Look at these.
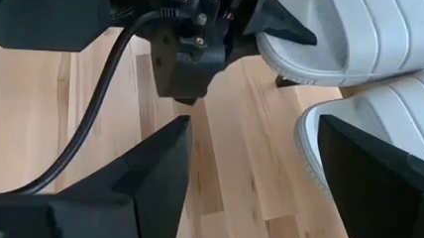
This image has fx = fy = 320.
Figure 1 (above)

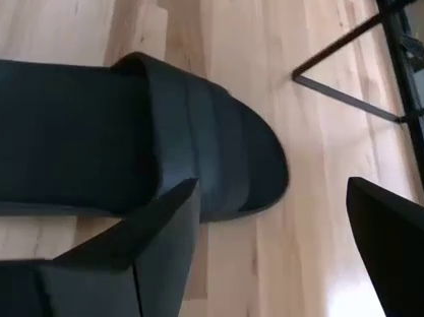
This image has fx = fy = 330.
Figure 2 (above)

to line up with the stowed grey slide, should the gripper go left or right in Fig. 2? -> Left
